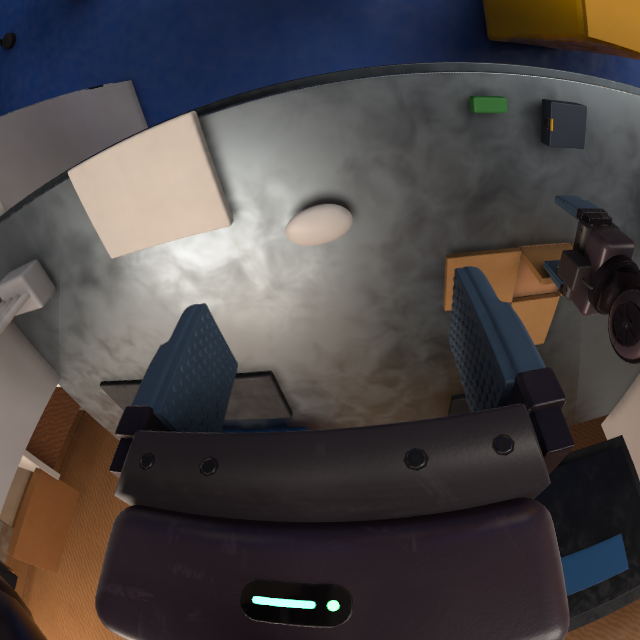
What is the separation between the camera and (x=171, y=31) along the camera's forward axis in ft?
2.416

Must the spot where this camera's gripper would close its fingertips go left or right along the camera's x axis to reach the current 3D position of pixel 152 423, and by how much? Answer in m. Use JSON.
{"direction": "left", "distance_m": 0.055}

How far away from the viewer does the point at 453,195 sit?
1.271 ft

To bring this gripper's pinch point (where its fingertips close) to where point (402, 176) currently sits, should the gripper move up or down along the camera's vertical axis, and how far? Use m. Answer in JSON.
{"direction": "up", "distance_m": 0.178}

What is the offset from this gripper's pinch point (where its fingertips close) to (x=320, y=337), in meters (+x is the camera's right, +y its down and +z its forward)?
(-0.004, 0.029, 0.442)

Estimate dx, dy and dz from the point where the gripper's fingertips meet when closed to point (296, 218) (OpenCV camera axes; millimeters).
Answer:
(-34, -126, 266)

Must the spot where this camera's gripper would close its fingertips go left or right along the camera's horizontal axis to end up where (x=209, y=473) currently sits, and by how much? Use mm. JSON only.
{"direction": "left", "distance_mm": 29}

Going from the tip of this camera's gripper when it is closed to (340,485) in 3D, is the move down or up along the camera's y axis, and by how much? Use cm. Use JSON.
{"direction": "down", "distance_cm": 3.0}

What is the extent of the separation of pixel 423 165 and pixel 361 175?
7.9cm

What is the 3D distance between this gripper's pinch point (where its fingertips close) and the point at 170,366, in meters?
0.064

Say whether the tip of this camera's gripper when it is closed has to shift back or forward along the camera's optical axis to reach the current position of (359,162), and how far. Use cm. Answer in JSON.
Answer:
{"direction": "forward", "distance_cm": 23.7}

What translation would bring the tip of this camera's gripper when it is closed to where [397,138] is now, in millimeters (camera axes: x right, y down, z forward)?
(86, -214, 212)

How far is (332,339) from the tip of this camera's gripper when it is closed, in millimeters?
446

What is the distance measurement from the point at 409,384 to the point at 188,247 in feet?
1.614

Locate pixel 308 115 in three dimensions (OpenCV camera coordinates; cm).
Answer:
(-1.3, -23.4, 33.0)

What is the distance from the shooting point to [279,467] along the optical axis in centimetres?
6.2

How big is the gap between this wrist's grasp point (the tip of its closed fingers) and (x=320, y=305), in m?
0.394

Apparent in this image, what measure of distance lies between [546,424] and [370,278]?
0.433m

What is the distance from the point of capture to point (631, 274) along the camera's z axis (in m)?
0.227

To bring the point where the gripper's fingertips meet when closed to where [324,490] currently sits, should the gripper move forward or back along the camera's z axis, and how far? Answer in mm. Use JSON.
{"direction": "back", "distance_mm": 75}
